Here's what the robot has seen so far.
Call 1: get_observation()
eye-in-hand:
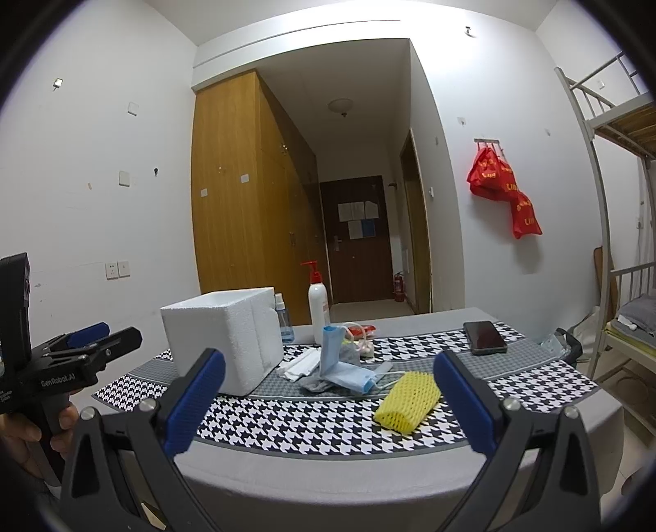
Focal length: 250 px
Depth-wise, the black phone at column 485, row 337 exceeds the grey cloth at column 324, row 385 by 6 centimetres.
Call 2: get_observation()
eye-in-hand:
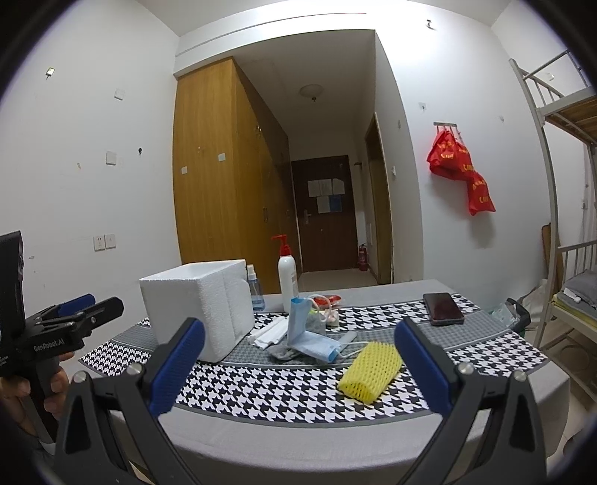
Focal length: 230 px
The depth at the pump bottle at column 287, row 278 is 56 centimetres.
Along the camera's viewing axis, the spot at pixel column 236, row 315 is 44 centimetres out.
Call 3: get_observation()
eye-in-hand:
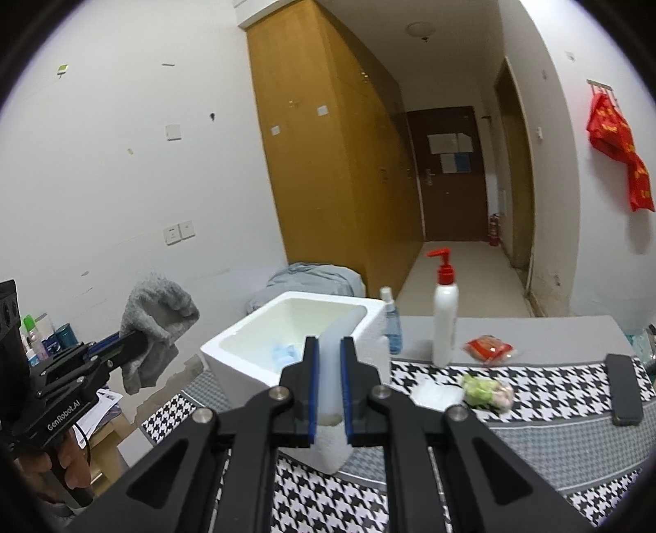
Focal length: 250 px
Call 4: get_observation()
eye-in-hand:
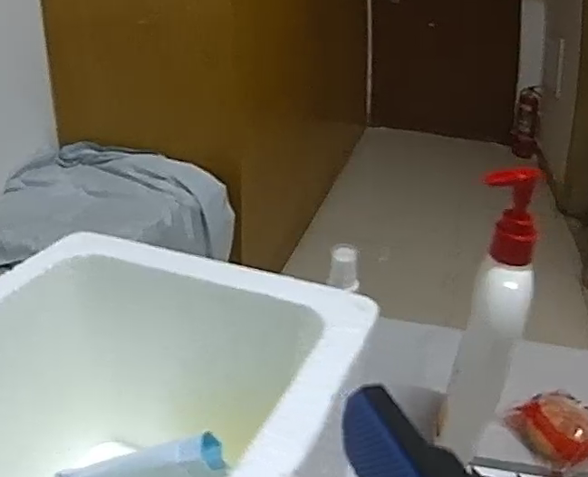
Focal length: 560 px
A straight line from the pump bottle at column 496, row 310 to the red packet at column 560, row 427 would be 14 centimetres long.
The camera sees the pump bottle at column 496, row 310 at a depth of 30 centimetres.
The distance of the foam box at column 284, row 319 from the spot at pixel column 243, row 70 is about 124 centimetres.
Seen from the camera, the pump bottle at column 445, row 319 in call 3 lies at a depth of 35 centimetres.
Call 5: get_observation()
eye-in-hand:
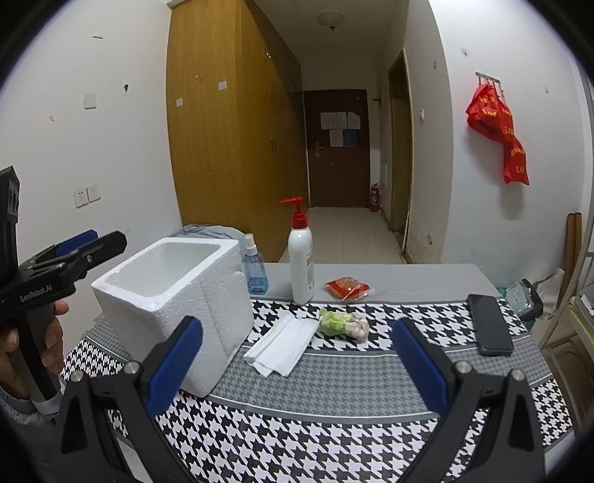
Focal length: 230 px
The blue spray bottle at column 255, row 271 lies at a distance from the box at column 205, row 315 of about 21 centimetres.
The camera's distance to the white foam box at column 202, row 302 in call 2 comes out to 34 centimetres.
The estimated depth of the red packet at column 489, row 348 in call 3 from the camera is 35 centimetres.
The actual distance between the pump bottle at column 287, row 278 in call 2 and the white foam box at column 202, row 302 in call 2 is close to 26 centimetres.
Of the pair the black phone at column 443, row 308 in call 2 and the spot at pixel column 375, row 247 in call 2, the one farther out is the spot at pixel column 375, row 247 in call 2.
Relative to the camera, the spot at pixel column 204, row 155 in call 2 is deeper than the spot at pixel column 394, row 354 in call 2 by 128 centimetres.
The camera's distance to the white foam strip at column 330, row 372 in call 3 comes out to 11 centimetres.
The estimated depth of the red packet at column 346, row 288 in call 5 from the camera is 43 centimetres.
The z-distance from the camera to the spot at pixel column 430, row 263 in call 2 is 135 centimetres.
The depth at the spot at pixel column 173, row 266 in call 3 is 104 centimetres.
